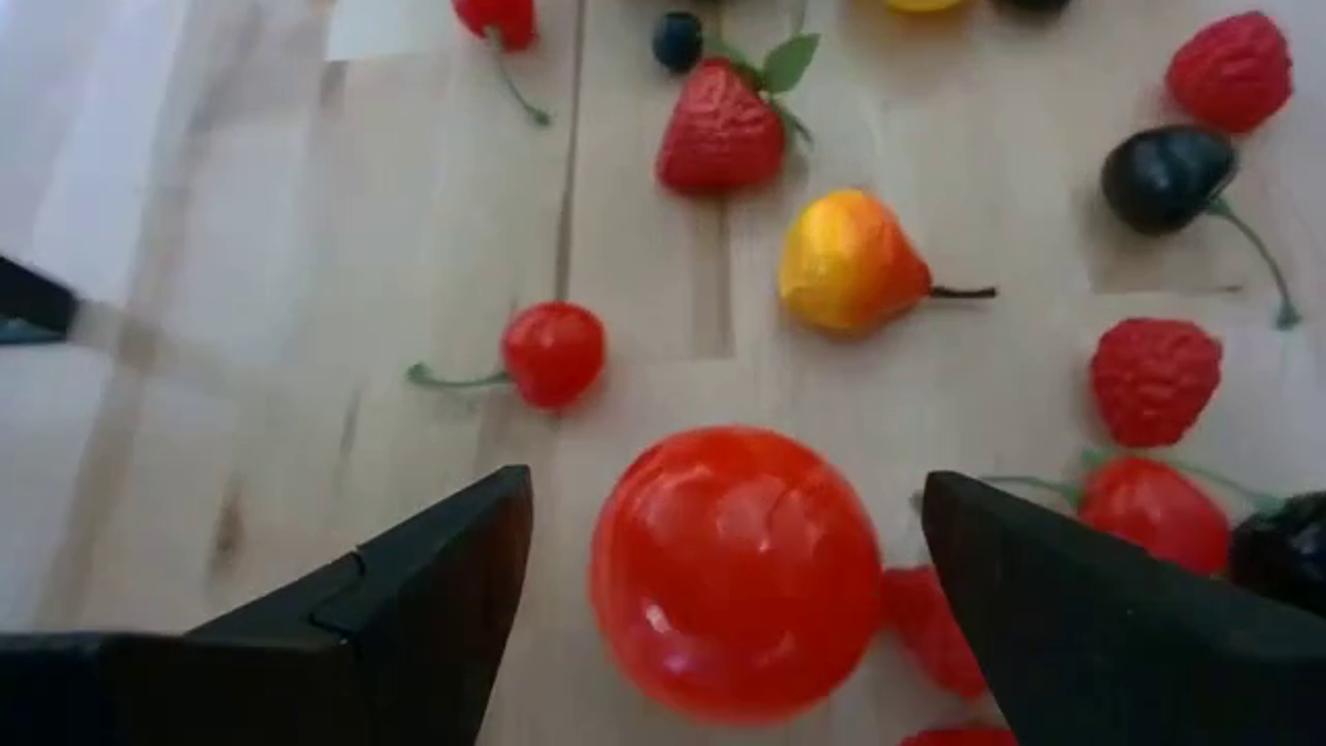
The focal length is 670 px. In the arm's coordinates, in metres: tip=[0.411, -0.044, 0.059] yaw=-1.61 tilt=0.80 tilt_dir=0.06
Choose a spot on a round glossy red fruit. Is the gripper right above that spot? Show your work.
Round glossy red fruit: pixel (738, 570)
Where the gripper would land: (731, 505)
Gap right in the picture ~ 0.000 m
Gap up in the picture ~ -0.011 m
Picture right, in the arm's axes = (cos(yaw), sin(yaw)) = (cos(-1.61), sin(-1.61)) = (-0.039, -0.999)
Picture up, in the arm's axes = (-sin(yaw), cos(yaw)) = (0.999, -0.039)
Move = gap right * picture right + gap up * picture up = 0.000 * (-0.039, -0.999) + (-0.011) * (0.999, -0.039) = (-0.011, 0.000) m
New position = tip + move = (0.411, -0.044) + (-0.011, 0.000) = (0.400, -0.044) m
Distance to move = sqrt((-0.011)**2 + 0.000**2) = 0.011 m
Lined up (within 0.02 m)? 0.011 < 0.02, so yes
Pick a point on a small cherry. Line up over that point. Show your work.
Small cherry: pixel (554, 351)
Where the gripper would land: (731, 505)
Gap right in the picture ~ -0.040 m
Gap up in the picture ~ 0.041 m
Picture right, in the arm's axes = (cos(yaw), sin(yaw)) = (cos(-1.61), sin(-1.61)) = (-0.039, -0.999)
Picture up, in the arm's axes = (-sin(yaw), cos(yaw)) = (0.999, -0.039)
Move = gap right * picture right + gap up * picture up = -0.040 * (-0.039, -0.999) + 0.041 * (0.999, -0.039) = (0.043, 0.038) m
New position = tip + move = (0.411, -0.044) + (0.043, 0.038) = (0.454, -0.006) m
Distance to move = sqrt(0.043**2 + 0.038**2) = 0.057 m
Lined up already (within 0.02 m)? 0.057 >= 0.02, so no
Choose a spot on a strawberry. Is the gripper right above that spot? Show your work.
Strawberry: pixel (722, 135)
Where the gripper would land: (731, 505)
Gap right in the picture ~ 0.000 m
Gap up in the picture ~ 0.092 m
Picture right, in the arm's axes = (cos(yaw), sin(yaw)) = (cos(-1.61), sin(-1.61)) = (-0.039, -0.999)
Picture up, in the arm's axes = (-sin(yaw), cos(yaw)) = (0.999, -0.039)
Move = gap right * picture right + gap up * picture up = 0.000 * (-0.039, -0.999) + 0.092 * (0.999, -0.039) = (0.092, -0.004) m
New position = tip + move = (0.411, -0.044) + (0.092, -0.004) = (0.503, -0.048) m
Distance to move = sqrt(0.092**2 + (-0.004)**2) = 0.092 m
Lined up (within 0.02 m)? 0.092 >= 0.02, so no
